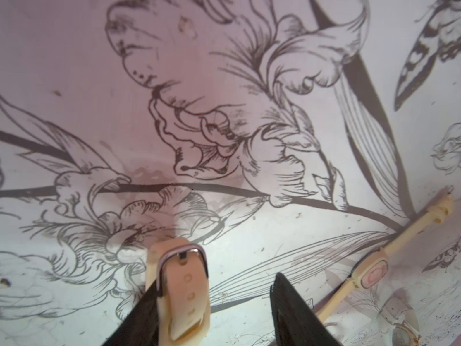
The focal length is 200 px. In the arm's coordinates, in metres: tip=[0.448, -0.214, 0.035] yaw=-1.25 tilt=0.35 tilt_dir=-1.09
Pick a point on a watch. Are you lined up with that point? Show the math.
Watch: at (183, 289)
Where the gripper would land: (211, 250)
Error right in the picture ≈ -0.019 m
Error up in the picture ≈ 0.009 m, after correcting for the viewing angle (in raw pixels, the point is below the landing spot)
Picture right, in the arm's axes = (cos(yaw), sin(yaw)) = (cos(-1.25), sin(-1.25)) = (0.315, -0.949)
Picture up, in the arm's axes = (-sin(yaw), cos(yaw)) = (0.949, 0.315)
Move = error right × picture right + error up × picture up = -0.019 × (0.315, -0.949) + 0.009 × (0.949, 0.315) = (0.003, 0.021) m
Goal = tip + move = (0.448, -0.214) + (0.003, 0.021) = (0.451, -0.193) m
Distance to move = √(0.003² + 0.021²) = 0.021 m
Lined up (within 0.02 m)? 0.021 ≥ 0.02, so no
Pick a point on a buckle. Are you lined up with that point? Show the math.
Buckle: at (180, 253)
Where the gripper would land: (211, 250)
Error right in the picture ≈ -0.018 m
Error up in the picture ≈ 0.020 m
Picture right, in the arm's axes = (cos(yaw), sin(yaw)) = (cos(-1.25), sin(-1.25)) = (0.315, -0.949)
Picture up, in the arm's axes = (-sin(yaw), cos(yaw)) = (0.949, 0.315)
Move = error right × picture right + error up × picture up = -0.018 × (0.315, -0.949) + 0.020 × (0.949, 0.315) = (0.013, 0.023) m
Goal = tip + move = (0.448, -0.214) + (0.013, 0.023) = (0.461, -0.191) m
Distance to move = √(0.013² + 0.023²) = 0.026 m
Lined up (within 0.02 m)? 0.026 ≥ 0.02, so no
